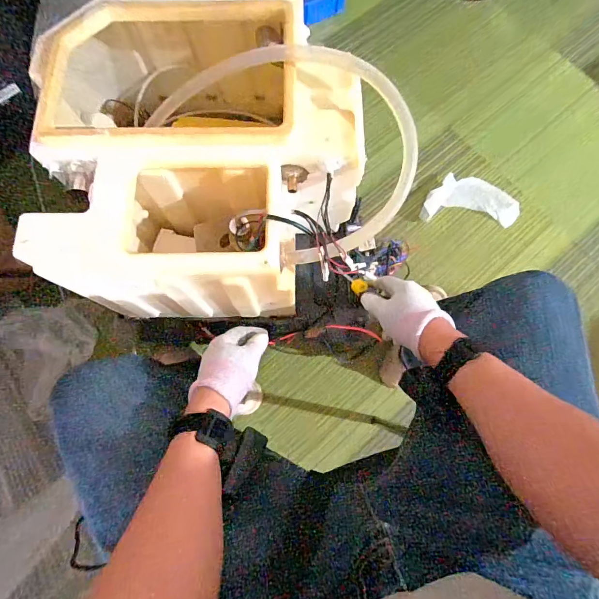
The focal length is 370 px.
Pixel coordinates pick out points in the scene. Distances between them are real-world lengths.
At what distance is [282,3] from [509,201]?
2.763 ft

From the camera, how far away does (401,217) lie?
1.039 metres

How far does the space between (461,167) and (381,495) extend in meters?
1.025

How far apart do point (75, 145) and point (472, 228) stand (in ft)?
3.176

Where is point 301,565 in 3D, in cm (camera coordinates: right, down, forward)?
(0.2, 25.2, 34.9)

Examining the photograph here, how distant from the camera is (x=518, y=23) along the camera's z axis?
1.333m

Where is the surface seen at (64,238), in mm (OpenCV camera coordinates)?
(-255, -66, 398)

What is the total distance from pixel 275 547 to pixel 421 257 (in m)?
0.838

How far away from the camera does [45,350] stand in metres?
0.944

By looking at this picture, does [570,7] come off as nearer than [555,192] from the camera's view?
No

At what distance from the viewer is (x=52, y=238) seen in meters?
0.394

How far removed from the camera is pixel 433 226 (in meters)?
1.029

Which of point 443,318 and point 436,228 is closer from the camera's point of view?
point 443,318

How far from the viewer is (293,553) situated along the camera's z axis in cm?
35.3

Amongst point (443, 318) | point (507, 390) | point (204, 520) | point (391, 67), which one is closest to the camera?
point (204, 520)

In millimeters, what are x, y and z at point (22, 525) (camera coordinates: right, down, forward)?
(-461, 377, 614)

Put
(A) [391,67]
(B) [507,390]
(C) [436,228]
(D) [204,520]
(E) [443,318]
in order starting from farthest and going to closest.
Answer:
1. (A) [391,67]
2. (C) [436,228]
3. (E) [443,318]
4. (B) [507,390]
5. (D) [204,520]

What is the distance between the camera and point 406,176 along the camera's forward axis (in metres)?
0.411

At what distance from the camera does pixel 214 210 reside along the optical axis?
0.513 meters

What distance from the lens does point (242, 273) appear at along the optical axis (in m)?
0.392

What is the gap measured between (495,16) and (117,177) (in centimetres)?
158.4

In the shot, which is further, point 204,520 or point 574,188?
point 574,188

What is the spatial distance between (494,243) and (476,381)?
789mm
